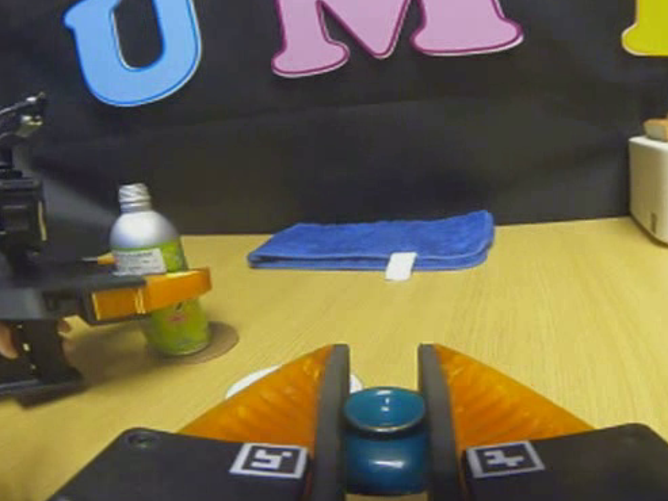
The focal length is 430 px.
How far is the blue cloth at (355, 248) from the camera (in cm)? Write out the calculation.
True size ≈ 37.2 cm
Endpoints: (249, 256), (493, 238)
Size in pixels = √((493 − 249)² + (256 − 238)²) = 245 px
Depth = focal length × true size ÷ size in pixels = 430 × 37.2 ÷ 245 = 65.3 cm
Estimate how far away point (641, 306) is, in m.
0.349
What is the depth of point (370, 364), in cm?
34.2
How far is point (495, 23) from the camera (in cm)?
57.0
